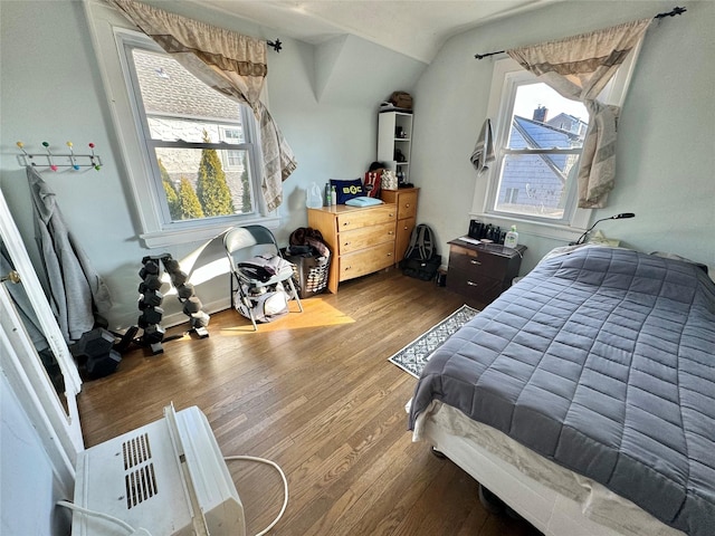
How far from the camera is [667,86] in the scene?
193cm

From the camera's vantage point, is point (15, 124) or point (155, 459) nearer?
point (155, 459)

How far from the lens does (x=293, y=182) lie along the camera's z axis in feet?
9.34

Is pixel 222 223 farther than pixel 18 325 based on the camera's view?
Yes

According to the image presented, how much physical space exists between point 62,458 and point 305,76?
2955 mm

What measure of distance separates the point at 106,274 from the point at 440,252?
3134 mm

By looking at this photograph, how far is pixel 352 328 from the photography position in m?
2.41

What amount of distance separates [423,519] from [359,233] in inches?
90.5

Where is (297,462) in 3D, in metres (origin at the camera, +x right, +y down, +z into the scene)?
(-0.28, 0.92, 1.36)

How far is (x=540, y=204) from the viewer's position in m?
2.70

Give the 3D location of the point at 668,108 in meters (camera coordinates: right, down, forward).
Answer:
(2.10, -1.08, 1.95)

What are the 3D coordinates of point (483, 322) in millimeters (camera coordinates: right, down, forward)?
(614, 265, 1413)

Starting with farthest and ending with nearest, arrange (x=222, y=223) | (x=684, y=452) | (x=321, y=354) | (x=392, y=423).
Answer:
(x=222, y=223) > (x=321, y=354) > (x=392, y=423) > (x=684, y=452)

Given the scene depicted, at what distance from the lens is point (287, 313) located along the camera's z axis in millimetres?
2637

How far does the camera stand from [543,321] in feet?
4.71

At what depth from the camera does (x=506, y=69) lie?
254 cm

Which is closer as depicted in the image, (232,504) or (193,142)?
(232,504)

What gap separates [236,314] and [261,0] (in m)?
2.36

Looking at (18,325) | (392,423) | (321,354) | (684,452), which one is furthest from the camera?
(321,354)

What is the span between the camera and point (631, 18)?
1.96m

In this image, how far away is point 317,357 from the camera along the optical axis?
81.0 inches

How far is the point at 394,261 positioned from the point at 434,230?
0.60m

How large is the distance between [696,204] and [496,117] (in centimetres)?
158
